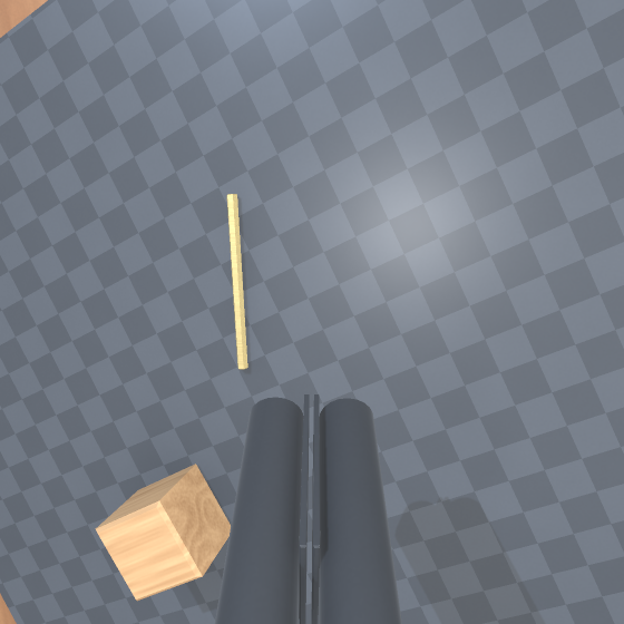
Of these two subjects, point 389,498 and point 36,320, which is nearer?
point 389,498

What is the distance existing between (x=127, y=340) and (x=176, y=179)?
0.060 metres

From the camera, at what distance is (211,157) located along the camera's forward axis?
16.8 cm

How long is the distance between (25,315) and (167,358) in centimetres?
5.9

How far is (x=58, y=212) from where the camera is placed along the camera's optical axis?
18.5 centimetres

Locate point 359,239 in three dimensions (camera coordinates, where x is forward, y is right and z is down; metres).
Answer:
(0.161, 0.014, -0.022)

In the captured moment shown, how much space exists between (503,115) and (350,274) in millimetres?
62

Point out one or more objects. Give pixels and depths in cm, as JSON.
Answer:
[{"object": "block", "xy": [166, 533], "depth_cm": 16.5}]

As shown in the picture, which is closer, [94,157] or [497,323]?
[497,323]

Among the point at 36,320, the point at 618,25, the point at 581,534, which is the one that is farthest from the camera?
the point at 36,320

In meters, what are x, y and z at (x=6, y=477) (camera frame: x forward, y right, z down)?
(0.214, -0.124, 0.067)

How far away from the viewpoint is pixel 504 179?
149 mm

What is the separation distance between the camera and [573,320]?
0.151 m

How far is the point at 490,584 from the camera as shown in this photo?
17.2 cm

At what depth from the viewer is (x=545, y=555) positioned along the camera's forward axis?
6.52 inches

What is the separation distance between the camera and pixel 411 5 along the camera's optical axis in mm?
146

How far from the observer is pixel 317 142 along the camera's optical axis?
159 mm

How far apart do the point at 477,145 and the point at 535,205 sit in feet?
0.077
